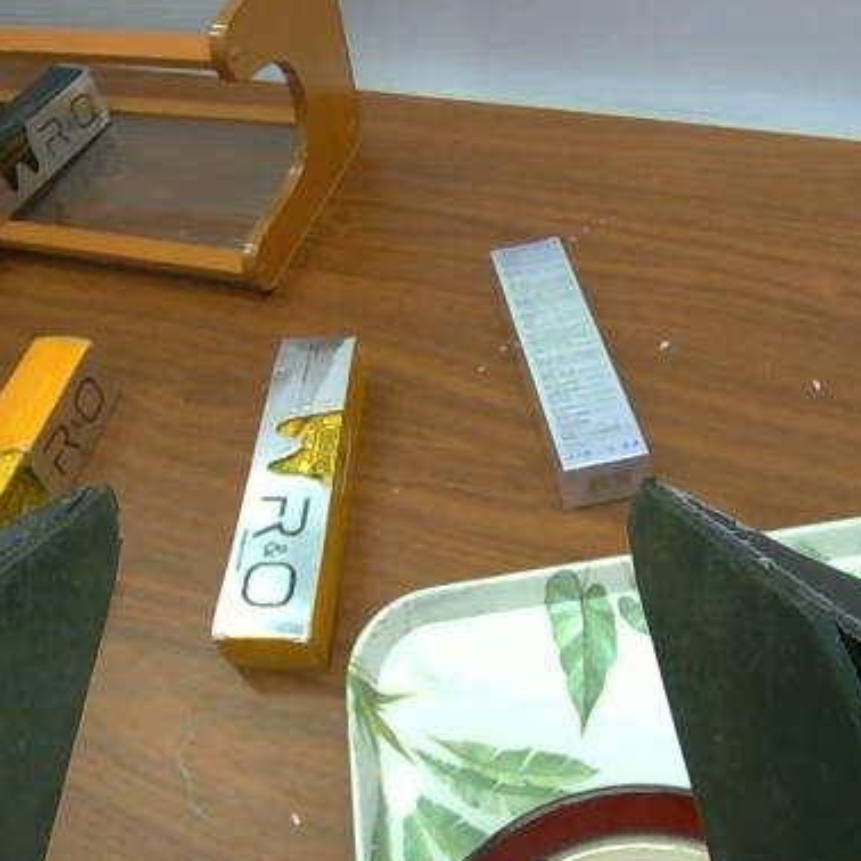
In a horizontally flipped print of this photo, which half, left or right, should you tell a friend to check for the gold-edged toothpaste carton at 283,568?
right

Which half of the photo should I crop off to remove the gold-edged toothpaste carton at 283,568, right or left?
left

